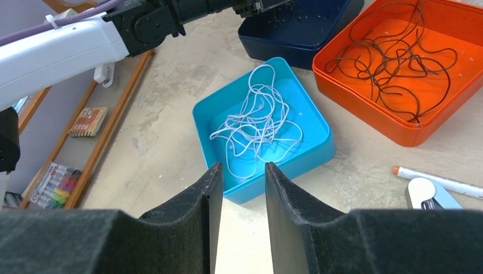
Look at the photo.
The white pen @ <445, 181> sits 27 centimeters from the gripper's fingertips.
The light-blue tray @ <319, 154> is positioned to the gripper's right.
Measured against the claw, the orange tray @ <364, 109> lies right.
